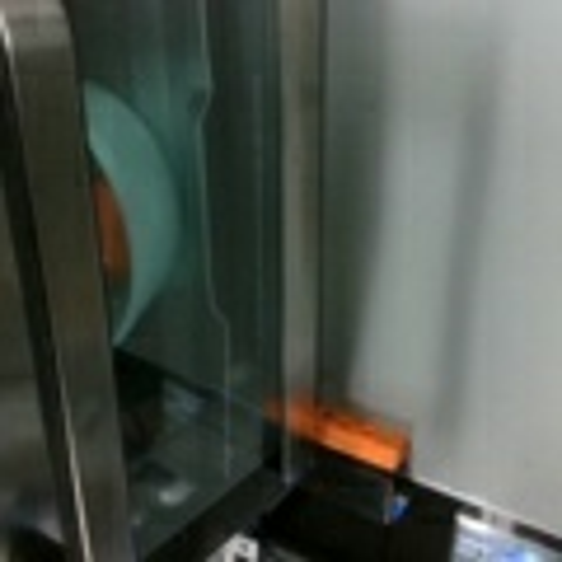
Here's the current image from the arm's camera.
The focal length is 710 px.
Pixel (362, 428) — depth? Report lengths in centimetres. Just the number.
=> 39.7
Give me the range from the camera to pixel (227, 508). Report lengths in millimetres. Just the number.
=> 354
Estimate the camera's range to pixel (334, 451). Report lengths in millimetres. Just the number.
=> 402
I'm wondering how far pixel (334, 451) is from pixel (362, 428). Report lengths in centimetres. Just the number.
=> 2.1
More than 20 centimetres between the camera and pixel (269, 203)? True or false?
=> True
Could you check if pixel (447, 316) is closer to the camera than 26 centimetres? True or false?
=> False
